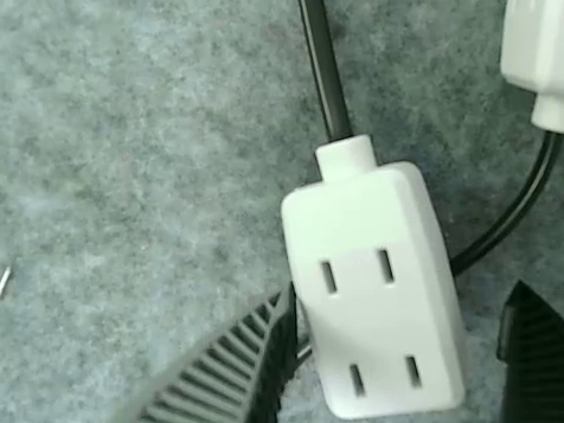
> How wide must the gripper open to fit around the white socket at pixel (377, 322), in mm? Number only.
28
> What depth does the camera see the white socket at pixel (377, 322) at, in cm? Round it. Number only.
10
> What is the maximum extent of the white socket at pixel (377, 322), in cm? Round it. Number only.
5
